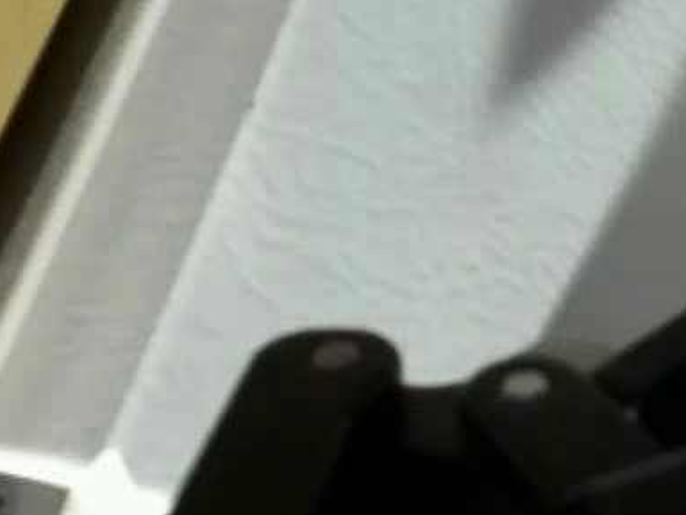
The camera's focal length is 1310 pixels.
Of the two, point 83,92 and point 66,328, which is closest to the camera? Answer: Point 66,328
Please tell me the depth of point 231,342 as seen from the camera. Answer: 7.6 in
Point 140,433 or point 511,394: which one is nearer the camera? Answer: Point 511,394
